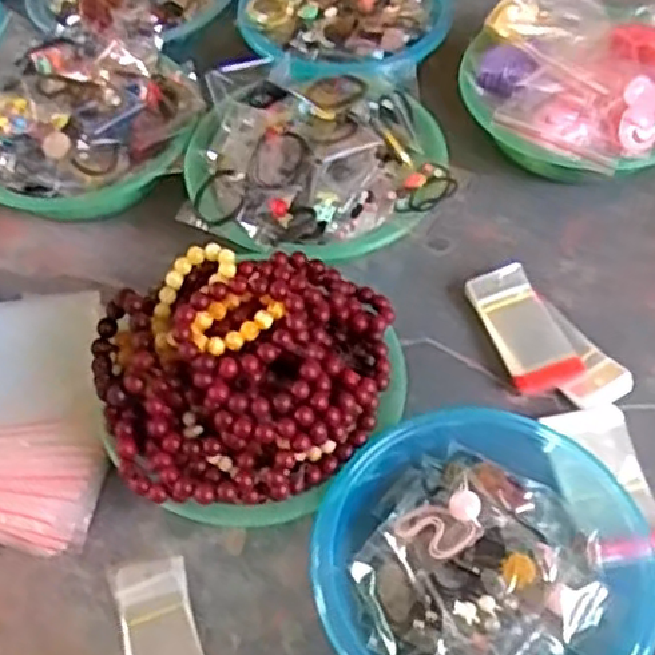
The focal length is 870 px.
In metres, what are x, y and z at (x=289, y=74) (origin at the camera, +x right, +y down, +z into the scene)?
(-0.038, -0.249, 0.856)

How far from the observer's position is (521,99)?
848 mm

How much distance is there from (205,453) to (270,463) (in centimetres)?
4.7

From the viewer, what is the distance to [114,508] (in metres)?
0.694

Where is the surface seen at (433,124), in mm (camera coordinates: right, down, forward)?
(99, -190, 822)

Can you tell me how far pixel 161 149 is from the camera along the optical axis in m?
0.841

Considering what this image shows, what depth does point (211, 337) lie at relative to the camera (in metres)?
0.611

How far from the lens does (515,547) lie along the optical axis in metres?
0.597

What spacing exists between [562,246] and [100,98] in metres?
0.459

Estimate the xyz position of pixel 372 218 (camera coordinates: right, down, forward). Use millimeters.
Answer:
(40, -98, 788)

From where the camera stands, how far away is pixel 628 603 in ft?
1.951

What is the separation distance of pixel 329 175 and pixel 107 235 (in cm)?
24.3

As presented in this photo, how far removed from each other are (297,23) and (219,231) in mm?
270

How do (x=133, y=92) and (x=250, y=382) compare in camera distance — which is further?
(x=133, y=92)

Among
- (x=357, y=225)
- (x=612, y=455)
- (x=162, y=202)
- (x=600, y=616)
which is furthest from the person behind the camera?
(x=162, y=202)

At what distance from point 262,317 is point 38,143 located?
328mm

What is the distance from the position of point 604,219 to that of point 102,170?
486 millimetres

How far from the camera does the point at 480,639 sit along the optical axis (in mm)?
584

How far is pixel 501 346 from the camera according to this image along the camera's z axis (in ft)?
2.515

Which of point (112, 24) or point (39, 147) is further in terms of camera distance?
point (112, 24)

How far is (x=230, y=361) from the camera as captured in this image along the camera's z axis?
0.602 meters

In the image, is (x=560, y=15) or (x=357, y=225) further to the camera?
(x=560, y=15)

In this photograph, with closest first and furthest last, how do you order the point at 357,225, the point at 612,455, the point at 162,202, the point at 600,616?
the point at 600,616, the point at 612,455, the point at 357,225, the point at 162,202
